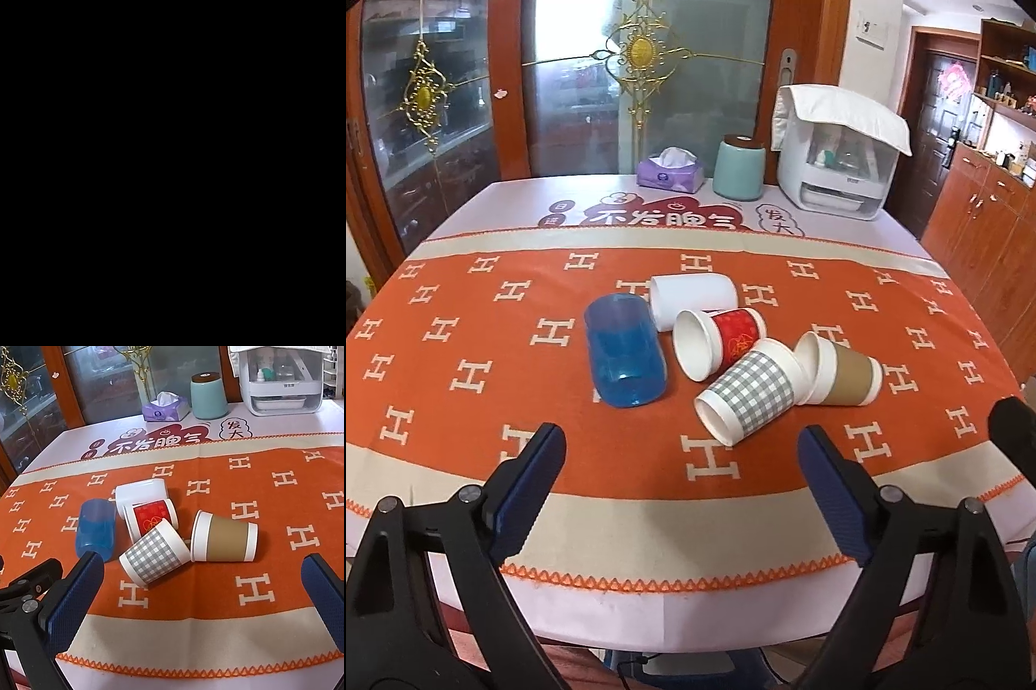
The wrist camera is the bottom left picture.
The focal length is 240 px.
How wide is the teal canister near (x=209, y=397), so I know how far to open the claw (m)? 0.111 m
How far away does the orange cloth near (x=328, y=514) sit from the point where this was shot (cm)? 37.9 cm
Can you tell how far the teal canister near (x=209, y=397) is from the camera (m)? 0.702 m
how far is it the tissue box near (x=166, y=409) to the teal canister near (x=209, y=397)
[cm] 15.2 cm
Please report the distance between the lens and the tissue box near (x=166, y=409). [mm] 758 mm
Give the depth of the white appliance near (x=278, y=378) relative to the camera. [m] 0.639 m
